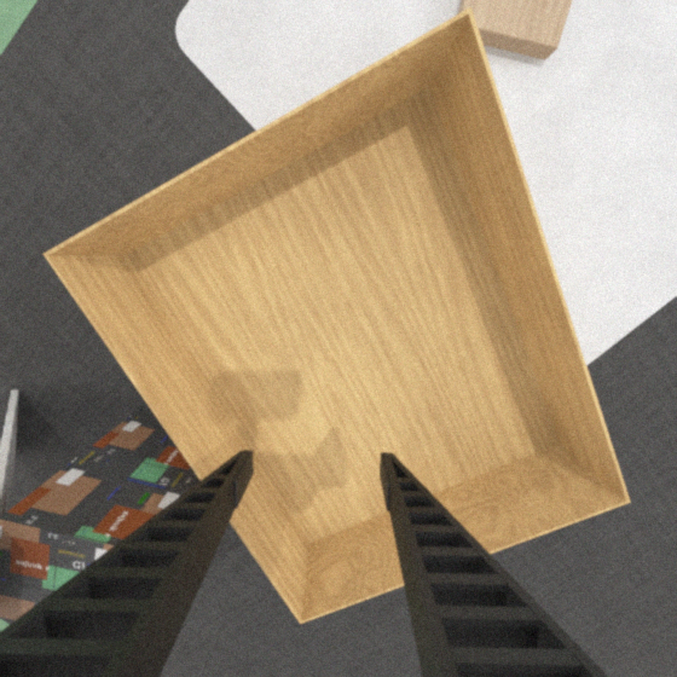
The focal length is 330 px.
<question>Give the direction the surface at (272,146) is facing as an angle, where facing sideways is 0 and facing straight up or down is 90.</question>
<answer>approximately 0 deg</answer>
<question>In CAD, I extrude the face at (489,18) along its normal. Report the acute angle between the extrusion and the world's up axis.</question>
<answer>approximately 0 deg</answer>
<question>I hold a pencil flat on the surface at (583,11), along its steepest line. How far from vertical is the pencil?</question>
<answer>approximately 90 deg</answer>
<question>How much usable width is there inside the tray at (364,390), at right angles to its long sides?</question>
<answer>approximately 236 millimetres</answer>
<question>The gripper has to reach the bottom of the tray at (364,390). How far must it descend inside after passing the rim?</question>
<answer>approximately 66 millimetres</answer>
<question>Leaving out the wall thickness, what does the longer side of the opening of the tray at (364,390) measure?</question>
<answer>approximately 286 millimetres</answer>
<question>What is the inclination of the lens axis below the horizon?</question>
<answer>approximately 75 deg</answer>
